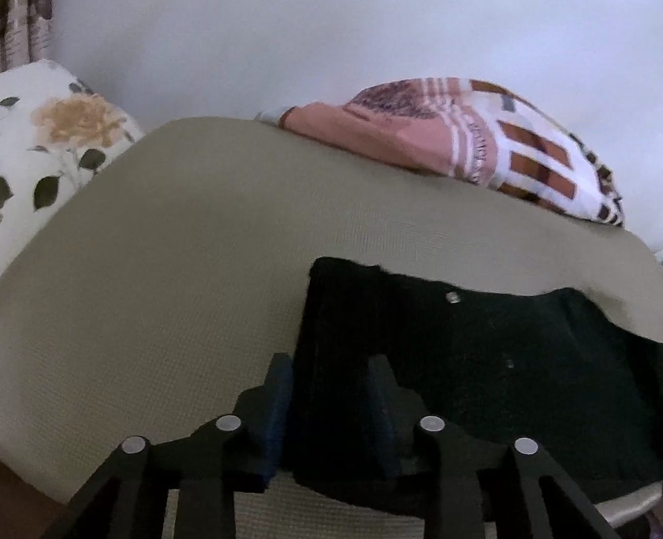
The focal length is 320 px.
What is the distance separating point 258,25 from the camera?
490mm

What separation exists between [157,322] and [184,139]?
0.365 metres

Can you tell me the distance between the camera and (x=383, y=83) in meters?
0.562

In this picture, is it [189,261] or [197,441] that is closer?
[197,441]

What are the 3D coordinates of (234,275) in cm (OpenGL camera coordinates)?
(-8.5, -0.5, -27.2)

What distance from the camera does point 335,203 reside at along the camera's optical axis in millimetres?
373

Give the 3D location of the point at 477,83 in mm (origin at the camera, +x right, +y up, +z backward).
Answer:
(294, 376, -515)

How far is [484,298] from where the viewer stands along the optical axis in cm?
24.7

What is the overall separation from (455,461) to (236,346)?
188 mm

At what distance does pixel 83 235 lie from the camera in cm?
27.6

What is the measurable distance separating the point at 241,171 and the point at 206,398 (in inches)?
11.97

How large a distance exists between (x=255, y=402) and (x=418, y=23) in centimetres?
66.0

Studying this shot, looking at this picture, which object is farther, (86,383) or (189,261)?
(189,261)

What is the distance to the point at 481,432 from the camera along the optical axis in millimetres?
174

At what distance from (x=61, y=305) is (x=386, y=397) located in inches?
11.37

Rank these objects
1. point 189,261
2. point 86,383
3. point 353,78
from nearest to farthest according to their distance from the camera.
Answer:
point 86,383
point 189,261
point 353,78

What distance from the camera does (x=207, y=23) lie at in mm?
479

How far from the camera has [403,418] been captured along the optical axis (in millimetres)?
87

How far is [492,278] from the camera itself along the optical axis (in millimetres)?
321

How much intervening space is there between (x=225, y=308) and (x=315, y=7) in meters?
0.579

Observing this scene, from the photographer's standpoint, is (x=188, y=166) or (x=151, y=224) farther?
(x=188, y=166)

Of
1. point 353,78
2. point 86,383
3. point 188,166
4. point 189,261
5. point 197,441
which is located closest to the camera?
point 197,441

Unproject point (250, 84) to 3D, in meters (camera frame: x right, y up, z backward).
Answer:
(-0.172, 0.396, -0.584)
